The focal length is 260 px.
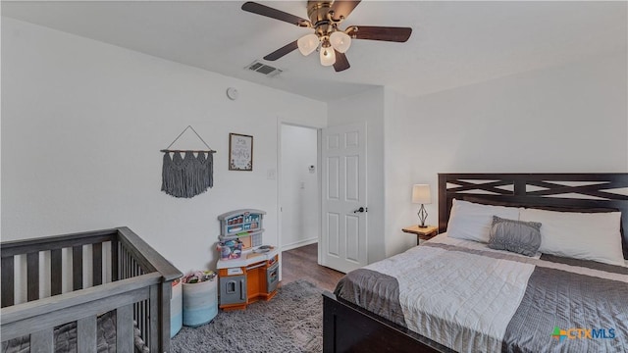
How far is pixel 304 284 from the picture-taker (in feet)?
10.2

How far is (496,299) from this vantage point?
139 centimetres

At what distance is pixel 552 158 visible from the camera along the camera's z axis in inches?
103

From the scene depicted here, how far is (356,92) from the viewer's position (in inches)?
131

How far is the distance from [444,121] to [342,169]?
1.45 metres

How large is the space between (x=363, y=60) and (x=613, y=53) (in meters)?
2.20

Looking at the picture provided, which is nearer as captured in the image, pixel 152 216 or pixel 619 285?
pixel 619 285

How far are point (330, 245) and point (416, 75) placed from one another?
7.98 feet

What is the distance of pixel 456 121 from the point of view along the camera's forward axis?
128 inches

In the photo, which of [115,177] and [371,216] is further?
[371,216]

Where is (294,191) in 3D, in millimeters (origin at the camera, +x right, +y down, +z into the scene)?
(-358, 284, 4836)

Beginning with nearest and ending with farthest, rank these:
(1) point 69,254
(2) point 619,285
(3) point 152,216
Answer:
(2) point 619,285 < (1) point 69,254 < (3) point 152,216

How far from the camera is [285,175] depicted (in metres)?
4.71

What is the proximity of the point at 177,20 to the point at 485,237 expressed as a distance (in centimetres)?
320

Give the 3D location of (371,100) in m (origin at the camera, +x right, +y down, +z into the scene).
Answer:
(0.72, -0.96, 3.25)

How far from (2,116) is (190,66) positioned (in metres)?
1.39

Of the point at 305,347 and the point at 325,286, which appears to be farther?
the point at 325,286

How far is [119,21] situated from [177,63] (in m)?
0.68

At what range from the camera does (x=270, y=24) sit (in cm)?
183

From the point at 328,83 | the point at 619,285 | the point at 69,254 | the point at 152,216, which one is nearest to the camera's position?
the point at 619,285

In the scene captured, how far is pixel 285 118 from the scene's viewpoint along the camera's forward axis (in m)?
3.34

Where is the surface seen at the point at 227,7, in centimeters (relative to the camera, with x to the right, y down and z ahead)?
(-55, -108, 165)

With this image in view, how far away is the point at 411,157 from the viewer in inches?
142
